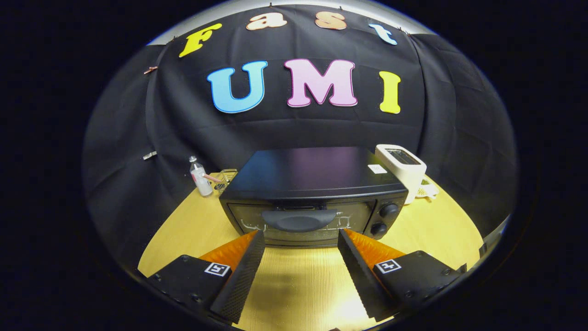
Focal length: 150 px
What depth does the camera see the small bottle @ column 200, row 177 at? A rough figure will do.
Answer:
48 cm.
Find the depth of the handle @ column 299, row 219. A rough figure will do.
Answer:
22 cm.
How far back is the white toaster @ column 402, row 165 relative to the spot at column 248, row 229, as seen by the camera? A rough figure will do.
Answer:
8 cm.
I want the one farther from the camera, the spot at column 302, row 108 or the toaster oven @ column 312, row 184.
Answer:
The spot at column 302, row 108.
